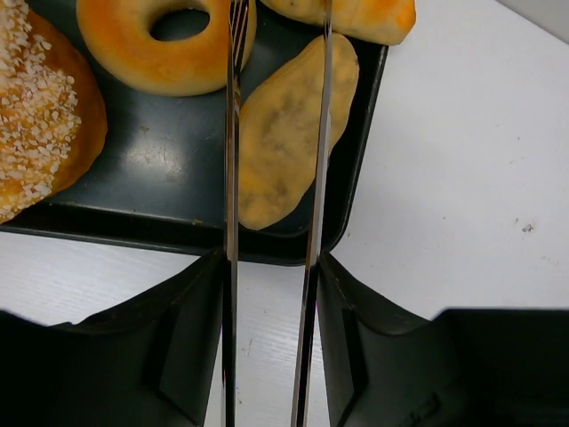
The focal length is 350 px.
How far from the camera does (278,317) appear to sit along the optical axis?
281 millimetres

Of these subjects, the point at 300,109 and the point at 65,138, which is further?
the point at 300,109

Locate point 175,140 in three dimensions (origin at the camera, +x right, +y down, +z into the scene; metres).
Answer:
(-0.073, -0.052, 0.235)

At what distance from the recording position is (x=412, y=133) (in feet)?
0.874

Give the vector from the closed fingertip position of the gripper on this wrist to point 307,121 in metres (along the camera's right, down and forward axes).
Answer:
(0.020, -0.074, 0.059)

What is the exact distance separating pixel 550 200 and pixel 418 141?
5.67 inches

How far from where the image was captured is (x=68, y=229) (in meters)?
0.217

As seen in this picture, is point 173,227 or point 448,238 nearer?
point 173,227

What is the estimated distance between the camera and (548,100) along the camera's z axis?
282mm

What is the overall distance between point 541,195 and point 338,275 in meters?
0.285

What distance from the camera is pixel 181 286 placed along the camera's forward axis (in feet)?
0.329

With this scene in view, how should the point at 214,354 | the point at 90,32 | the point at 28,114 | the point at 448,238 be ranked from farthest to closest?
the point at 448,238, the point at 90,32, the point at 28,114, the point at 214,354

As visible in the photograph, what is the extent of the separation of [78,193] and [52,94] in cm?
9.6

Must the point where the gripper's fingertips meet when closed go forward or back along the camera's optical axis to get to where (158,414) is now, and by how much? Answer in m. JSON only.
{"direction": "back", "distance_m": 0.073}

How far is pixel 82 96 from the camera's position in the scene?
0.552 feet

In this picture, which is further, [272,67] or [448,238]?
[448,238]

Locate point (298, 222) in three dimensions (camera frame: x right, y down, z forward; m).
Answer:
(0.010, 0.005, 0.264)

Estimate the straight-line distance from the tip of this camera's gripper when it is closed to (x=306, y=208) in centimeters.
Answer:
11.7

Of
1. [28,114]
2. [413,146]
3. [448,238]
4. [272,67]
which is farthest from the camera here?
[448,238]

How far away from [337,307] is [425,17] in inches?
9.69

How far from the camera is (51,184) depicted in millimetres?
163

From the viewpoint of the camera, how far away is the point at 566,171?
30.1cm

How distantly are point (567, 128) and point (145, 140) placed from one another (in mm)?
338

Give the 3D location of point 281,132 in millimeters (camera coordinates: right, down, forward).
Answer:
(-2, -50, 208)

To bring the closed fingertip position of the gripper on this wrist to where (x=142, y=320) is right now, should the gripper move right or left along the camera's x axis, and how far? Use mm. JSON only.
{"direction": "left", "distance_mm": 24}

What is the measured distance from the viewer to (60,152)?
15.9 centimetres

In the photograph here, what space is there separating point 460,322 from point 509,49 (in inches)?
12.29
